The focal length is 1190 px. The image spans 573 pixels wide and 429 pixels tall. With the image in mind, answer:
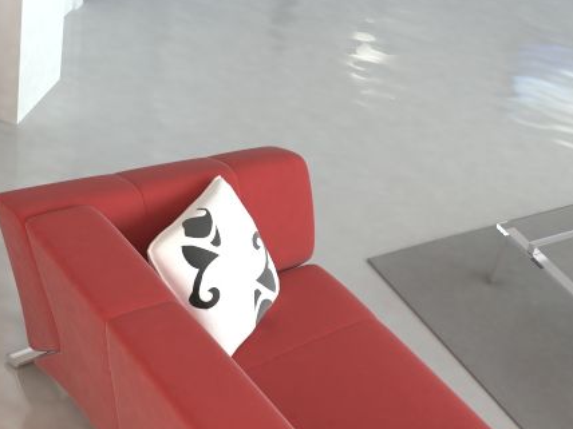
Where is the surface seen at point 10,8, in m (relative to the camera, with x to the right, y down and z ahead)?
(-0.99, -0.75, 4.41)

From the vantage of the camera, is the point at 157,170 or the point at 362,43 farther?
the point at 362,43

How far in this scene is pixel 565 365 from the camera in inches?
158

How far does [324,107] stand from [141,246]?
2.06 m

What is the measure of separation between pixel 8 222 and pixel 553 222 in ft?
6.50

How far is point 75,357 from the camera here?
312 cm

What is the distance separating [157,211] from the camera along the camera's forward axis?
3273mm

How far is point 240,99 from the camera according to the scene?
511 cm

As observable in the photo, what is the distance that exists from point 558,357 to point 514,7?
2.87m

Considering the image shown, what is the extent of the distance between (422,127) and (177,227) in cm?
225

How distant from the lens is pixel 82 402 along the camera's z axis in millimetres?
3267

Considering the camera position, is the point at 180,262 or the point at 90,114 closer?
the point at 180,262

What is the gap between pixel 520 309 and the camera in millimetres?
4224

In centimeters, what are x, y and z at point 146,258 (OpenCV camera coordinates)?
(-38, 12, 328)

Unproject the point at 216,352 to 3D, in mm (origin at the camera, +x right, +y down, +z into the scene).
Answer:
(-158, 315, 2755)

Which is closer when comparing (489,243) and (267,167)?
(267,167)

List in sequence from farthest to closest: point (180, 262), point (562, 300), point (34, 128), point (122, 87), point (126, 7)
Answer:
point (126, 7)
point (122, 87)
point (34, 128)
point (562, 300)
point (180, 262)

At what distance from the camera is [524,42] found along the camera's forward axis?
6.05 meters

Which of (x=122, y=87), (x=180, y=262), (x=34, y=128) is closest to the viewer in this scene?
(x=180, y=262)

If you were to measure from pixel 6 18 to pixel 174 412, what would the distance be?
229cm

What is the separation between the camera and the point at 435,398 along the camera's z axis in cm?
322

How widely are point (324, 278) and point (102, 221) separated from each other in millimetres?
782

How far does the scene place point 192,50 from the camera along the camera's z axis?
5.39m
